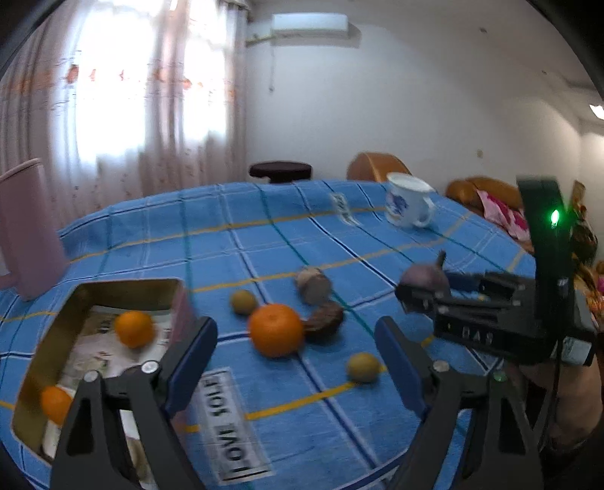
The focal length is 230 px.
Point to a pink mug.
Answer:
(26, 226)

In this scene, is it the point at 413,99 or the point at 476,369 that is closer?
the point at 476,369

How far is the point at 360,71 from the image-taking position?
179.2 cm

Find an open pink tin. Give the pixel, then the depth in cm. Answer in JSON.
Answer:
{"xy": [124, 284], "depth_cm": 18.9}

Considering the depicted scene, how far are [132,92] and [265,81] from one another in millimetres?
1683

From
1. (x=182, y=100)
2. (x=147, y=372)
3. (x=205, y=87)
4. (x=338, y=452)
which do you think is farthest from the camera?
(x=205, y=87)

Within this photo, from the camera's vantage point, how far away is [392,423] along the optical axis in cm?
12.7

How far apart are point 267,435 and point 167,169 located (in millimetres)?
1517

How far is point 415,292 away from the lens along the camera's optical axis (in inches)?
6.53

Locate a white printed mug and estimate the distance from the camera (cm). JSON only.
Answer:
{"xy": [409, 203], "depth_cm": 41.6}

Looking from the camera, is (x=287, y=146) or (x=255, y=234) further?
(x=287, y=146)

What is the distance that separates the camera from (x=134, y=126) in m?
0.900

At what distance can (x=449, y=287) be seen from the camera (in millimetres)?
173

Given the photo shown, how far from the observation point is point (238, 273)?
0.288m

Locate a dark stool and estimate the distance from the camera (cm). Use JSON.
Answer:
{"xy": [281, 171], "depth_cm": 196.7}

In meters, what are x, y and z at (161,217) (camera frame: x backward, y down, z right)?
(-0.366, -0.074, -0.245)

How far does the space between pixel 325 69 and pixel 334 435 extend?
9.042ft

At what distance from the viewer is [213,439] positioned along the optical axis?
11.5 centimetres

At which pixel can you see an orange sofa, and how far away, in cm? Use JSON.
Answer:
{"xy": [481, 185], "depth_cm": 190.4}

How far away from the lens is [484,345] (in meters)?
0.090

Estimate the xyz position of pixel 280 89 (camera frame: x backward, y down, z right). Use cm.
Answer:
(-202.5, -184.1, -16.0)

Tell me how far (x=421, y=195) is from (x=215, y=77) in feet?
6.744

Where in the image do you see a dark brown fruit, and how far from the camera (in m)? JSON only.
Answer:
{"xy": [324, 320], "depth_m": 0.192}
